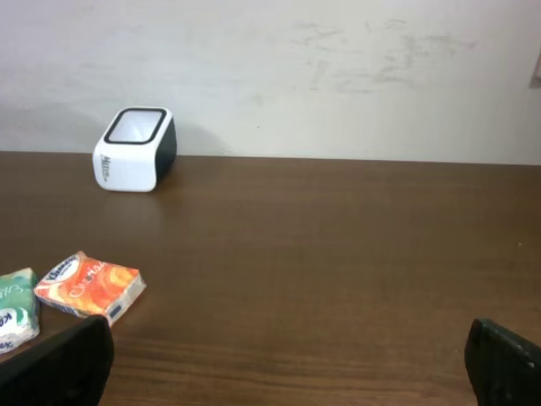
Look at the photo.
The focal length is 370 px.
Q1. teleop here, will the orange packet fit between the pads at 31 mm open?
A1. nope

Q2. Determine the length of the orange packet.
A2. roughly 80 mm

Q3. How far off is the orange packet from whoever took this picture?
A3. roughly 310 mm

